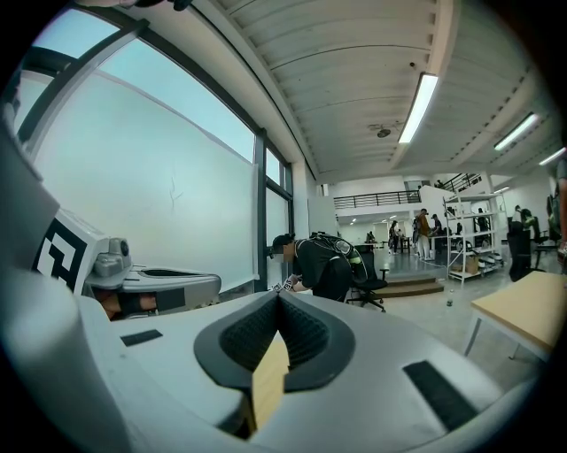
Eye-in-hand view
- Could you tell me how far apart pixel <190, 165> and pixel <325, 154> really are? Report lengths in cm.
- Around 257 cm
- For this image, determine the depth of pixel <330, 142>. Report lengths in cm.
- Around 214 cm
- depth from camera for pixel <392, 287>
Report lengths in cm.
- Around 200 cm
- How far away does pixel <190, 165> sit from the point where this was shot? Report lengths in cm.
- Around 74 cm
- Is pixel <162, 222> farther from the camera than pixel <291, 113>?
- Nope
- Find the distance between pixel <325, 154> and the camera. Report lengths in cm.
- Around 249 cm
